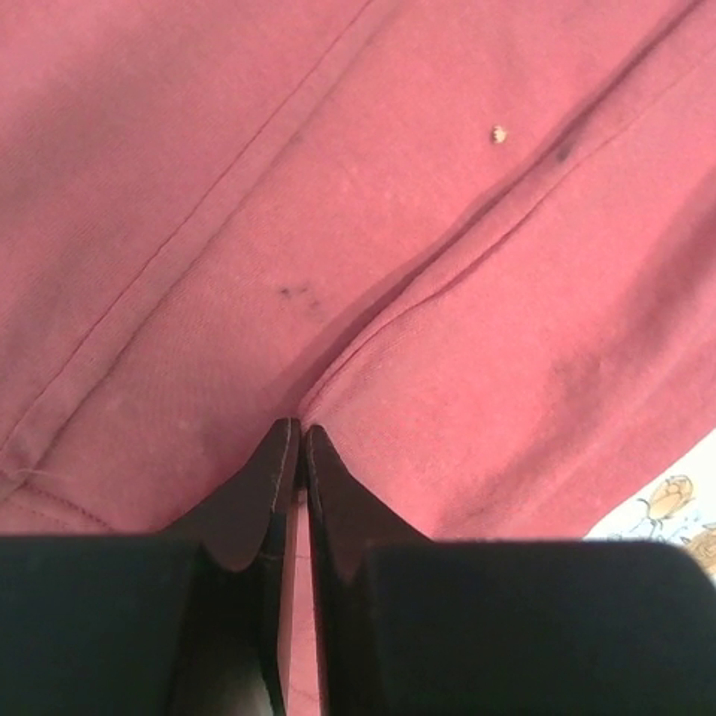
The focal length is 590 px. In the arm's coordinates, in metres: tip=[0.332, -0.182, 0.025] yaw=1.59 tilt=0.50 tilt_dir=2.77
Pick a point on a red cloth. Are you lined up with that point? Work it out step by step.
Red cloth: pixel (145, 230)
Where the gripper would land: (294, 421)
Gap right in the image: about -0.033 m
Gap up in the image: about 0.051 m
Image right, in the arm's axes = (cos(yaw), sin(yaw)) = (cos(1.59), sin(1.59)) = (-0.019, 1.000)
Image up, in the arm's axes = (-sin(yaw), cos(yaw)) = (-1.000, -0.019)
Move = gap right * image right + gap up * image up = -0.033 * (-0.019, 1.000) + 0.051 * (-1.000, -0.019) = (-0.050, -0.034) m
Target = tip + move = (0.332, -0.182) + (-0.050, -0.034) = (0.282, -0.216) m
Distance to move = sqrt((-0.050)^2 + (-0.034)^2) = 0.060 m
Lined up (within 0.02 m)? 0.060 >= 0.02, so no
